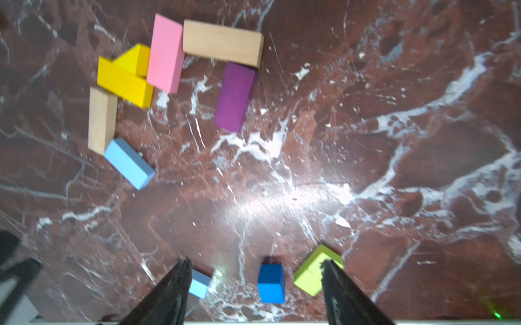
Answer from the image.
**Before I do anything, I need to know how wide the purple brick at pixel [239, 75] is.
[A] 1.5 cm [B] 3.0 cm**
B

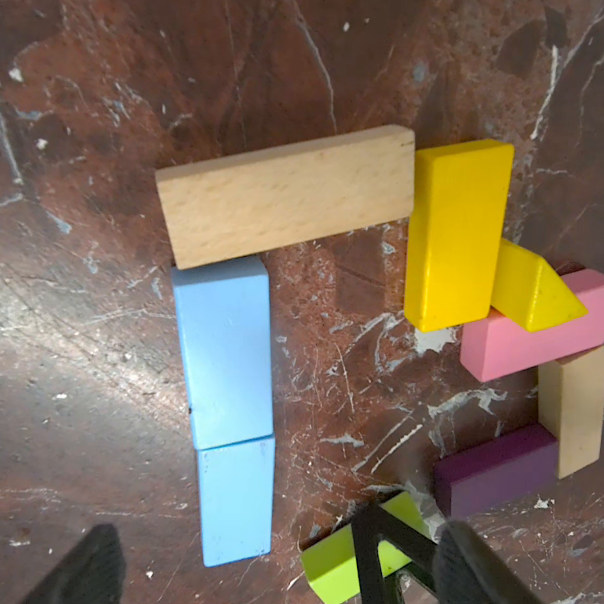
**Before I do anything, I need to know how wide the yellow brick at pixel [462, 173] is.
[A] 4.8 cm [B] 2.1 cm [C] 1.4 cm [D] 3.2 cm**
D

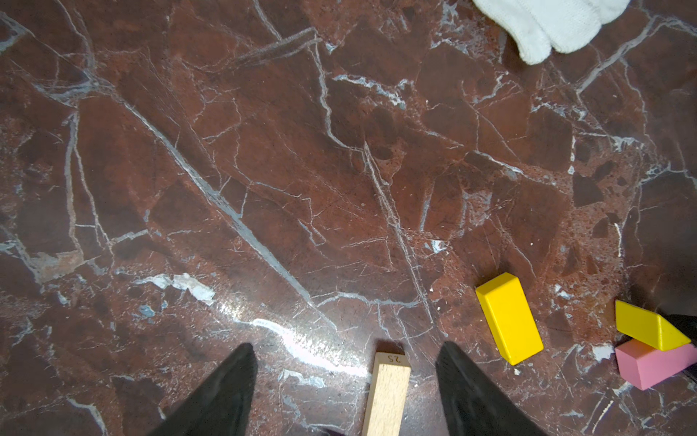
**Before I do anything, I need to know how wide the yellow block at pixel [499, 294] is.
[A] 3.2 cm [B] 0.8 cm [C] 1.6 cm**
A

